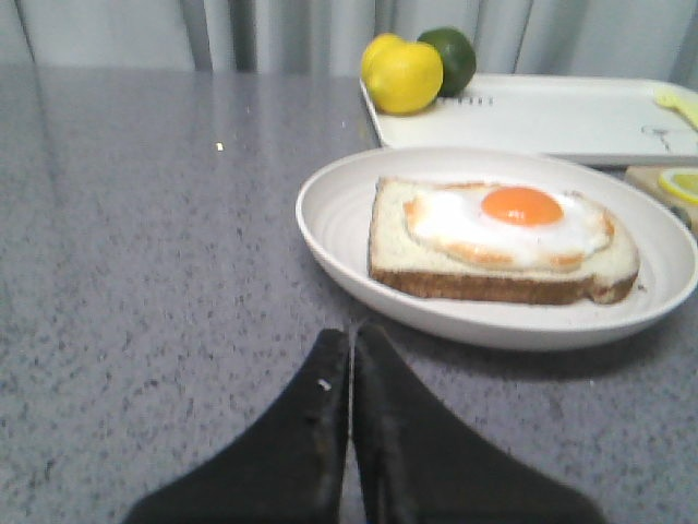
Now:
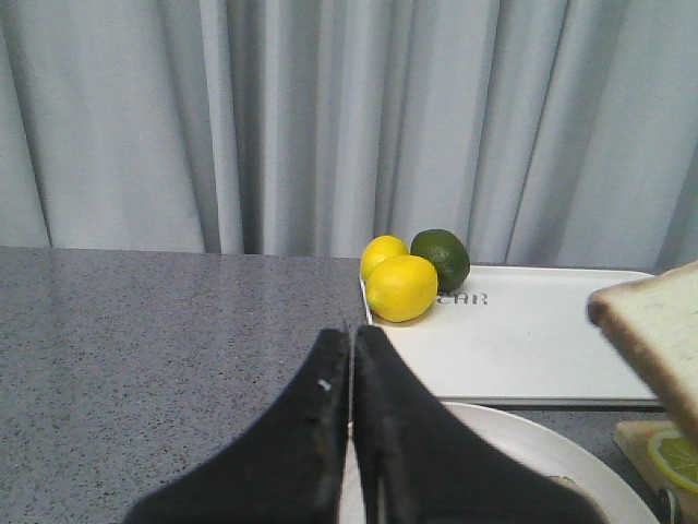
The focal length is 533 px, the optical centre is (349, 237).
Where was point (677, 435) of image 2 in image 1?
[690, 172]
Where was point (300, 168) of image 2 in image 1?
out of view
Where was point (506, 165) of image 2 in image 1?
out of view
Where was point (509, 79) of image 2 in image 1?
out of view
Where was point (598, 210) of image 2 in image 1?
[613, 20]
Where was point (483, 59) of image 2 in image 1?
out of view
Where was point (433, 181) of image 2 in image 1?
out of view
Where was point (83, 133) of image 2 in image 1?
out of view
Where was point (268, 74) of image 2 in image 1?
out of view
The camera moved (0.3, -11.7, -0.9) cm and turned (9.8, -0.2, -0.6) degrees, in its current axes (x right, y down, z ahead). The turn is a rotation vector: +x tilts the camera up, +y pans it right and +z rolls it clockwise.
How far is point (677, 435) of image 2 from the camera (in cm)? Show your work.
In image 1: (690, 172)
Lens distortion: small
Without the rotation = (690, 172) rotated by (-9.8, 0.2, 0.6) degrees = (691, 267)
Disparity in y = 267 − 435 = -168 px
Pixels from centre = 267 − 237 = 30 px
Depth = (focal length × move down − pixels from centre × move ahead) / disparity = (533 × (-11.7) − 30 × (-0.9)) / (-168) = (-6236.1 − (-27)) / (-168) = -6209.1 / (-168) = 37.0 cm
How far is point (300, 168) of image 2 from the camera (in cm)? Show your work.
In image 1: out of view, so can't triangulate
Depth by eye ≈ 72.8 cm
